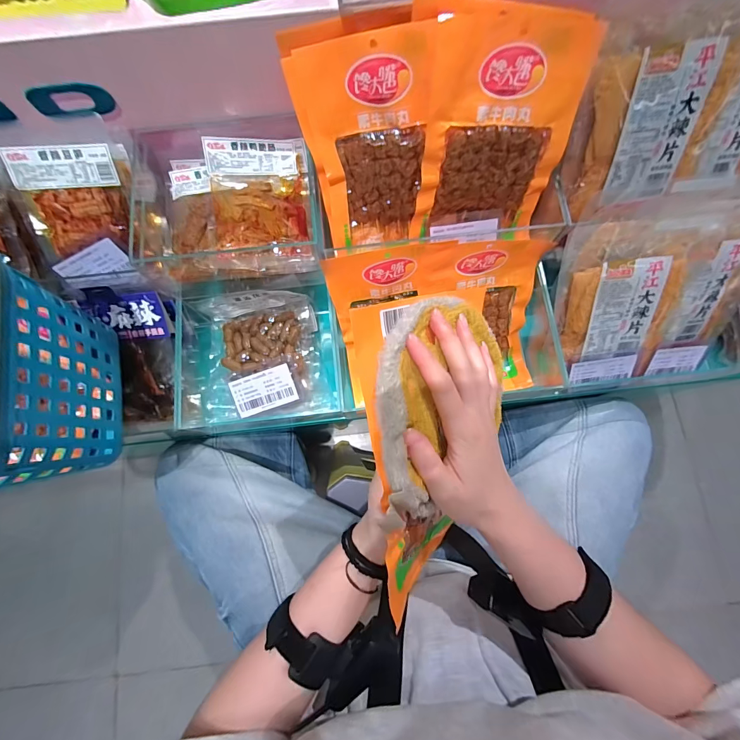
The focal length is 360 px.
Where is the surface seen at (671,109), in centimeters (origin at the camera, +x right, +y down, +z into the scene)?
(31.2, -27.0, 37.0)

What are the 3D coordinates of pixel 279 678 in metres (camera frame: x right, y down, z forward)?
(-0.068, 0.234, 0.271)

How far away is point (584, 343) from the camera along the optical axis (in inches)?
19.26

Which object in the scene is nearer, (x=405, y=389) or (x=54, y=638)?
(x=405, y=389)

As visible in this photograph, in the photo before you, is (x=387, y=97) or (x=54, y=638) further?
(x=54, y=638)

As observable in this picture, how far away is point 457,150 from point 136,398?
51.0 cm

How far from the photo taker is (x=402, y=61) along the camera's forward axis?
0.346 metres

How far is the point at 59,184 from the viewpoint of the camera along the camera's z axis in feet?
1.304

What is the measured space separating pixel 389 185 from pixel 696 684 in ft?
1.718

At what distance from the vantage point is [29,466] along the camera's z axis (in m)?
0.309

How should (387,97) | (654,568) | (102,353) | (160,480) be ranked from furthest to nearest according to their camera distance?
(654,568) → (160,480) → (102,353) → (387,97)

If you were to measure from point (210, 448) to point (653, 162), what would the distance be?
27.09 inches

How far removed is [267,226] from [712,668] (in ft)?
4.840

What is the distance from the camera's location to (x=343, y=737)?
241 millimetres

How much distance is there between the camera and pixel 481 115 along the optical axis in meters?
0.367

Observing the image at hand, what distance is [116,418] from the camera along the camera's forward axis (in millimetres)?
425

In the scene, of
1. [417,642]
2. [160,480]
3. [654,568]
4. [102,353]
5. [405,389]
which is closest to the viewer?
[405,389]

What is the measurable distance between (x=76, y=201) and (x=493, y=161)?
0.472 metres

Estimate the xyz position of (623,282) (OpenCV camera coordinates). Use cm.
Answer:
(31.2, -10.8, 44.1)

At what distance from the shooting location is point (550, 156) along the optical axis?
1.336ft

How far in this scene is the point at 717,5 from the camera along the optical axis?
1.065 feet

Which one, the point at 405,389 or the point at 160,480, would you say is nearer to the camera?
the point at 405,389

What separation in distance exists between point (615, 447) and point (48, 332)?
0.693 meters
